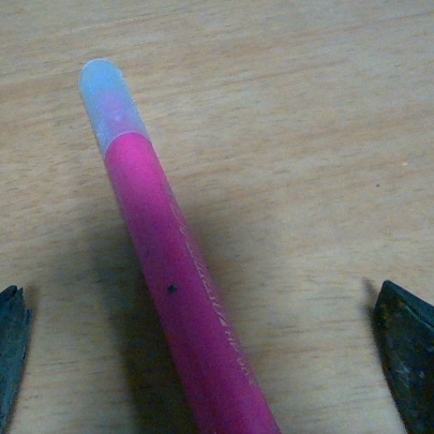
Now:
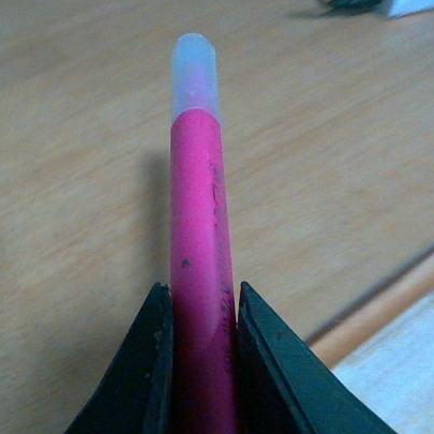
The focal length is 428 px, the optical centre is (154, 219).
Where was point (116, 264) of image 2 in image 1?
[281, 222]
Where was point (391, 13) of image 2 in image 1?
out of view
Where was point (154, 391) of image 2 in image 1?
on the gripper
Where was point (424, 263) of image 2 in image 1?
out of view
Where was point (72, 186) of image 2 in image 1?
[238, 89]
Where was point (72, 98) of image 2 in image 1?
out of view
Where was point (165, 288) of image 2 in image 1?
on the gripper
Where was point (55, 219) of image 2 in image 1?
[203, 127]
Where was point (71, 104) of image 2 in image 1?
out of view
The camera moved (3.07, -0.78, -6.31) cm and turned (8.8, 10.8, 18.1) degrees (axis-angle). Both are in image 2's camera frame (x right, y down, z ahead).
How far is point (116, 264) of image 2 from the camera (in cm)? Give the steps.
Match in image 1: (281, 222)
Lens distortion: small
Corrected for the turn = (281, 222) rotated by (-8.8, -10.8, -18.1) degrees = (204, 260)
Parallax in x = 204 - 116 = 88 px
Pixels from centre = 204 - 154 = 50 px
Depth = (focal length * move right - pixels from centre * move ahead) / parallax = (428 * 3.07 - 50 * (-6.31)) / 88 = (1313.96 - (-315.5)) / 88 = 1629.46 / 88 = 18.5 cm
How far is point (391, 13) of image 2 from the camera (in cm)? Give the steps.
Match in image 1: out of view, so can't triangulate
Depth by eye ≈ 28.5 cm
